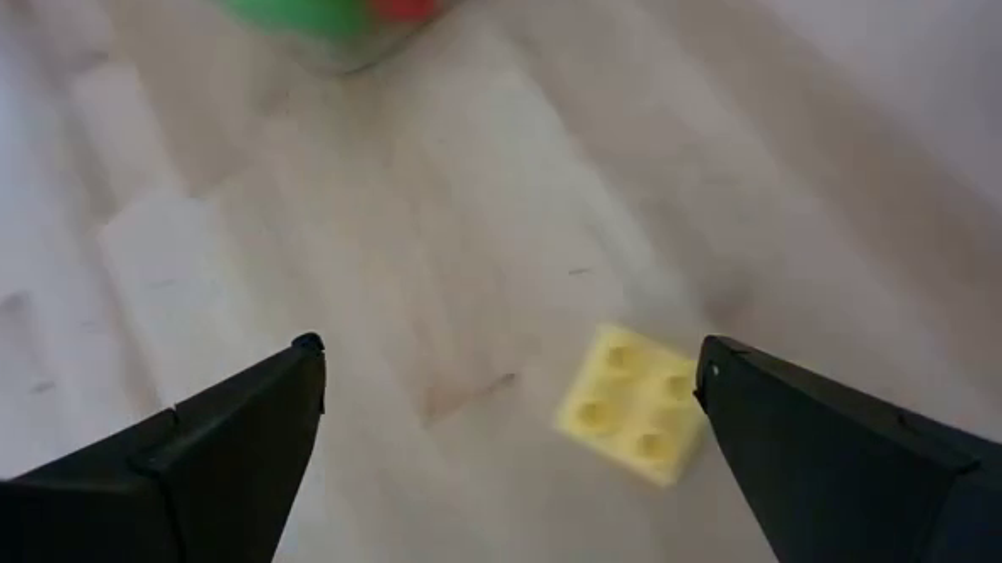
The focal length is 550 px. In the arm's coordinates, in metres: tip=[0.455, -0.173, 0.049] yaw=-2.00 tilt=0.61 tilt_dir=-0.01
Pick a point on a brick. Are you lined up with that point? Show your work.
Brick: pixel (633, 403)
Where the gripper would land if lowered vertically: (553, 365)
Offset right in the image ≈ 0.023 m
Offset up in the image ≈ -0.010 m
Image right, in the arm's axes = (cos(yaw), sin(yaw)) = (cos(-2.00), sin(-2.00)) = (-0.416, -0.909)
Image up, in the arm's axes = (-sin(yaw), cos(yaw)) = (0.909, -0.416)
Move = offset right * image right + offset up * image up = 0.023 * (-0.416, -0.909) + (-0.010) * (0.909, -0.416) = (-0.019, -0.017) m
New position = tip + move = (0.455, -0.173) + (-0.019, -0.017) = (0.436, -0.190) m
Length of the move = sqrt((-0.019)^2 + (-0.017)^2) = 0.025 m
Lined up (within 0.02 m)? 0.025 >= 0.02, so no
